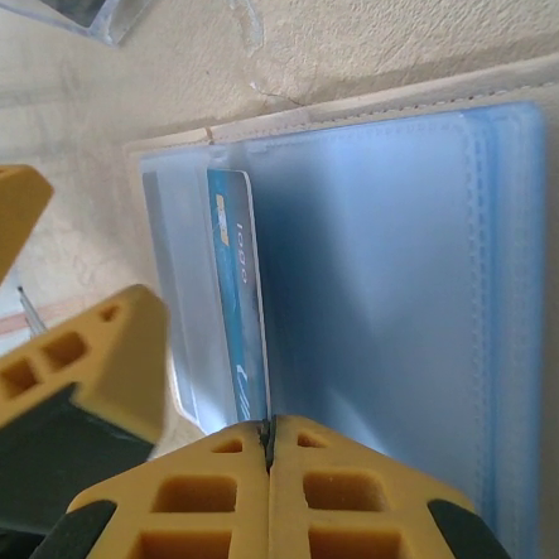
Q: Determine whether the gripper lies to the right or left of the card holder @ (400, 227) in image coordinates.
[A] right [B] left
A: B
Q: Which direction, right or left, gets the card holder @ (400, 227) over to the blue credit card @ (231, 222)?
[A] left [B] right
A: A
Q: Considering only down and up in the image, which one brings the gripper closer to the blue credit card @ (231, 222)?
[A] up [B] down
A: A
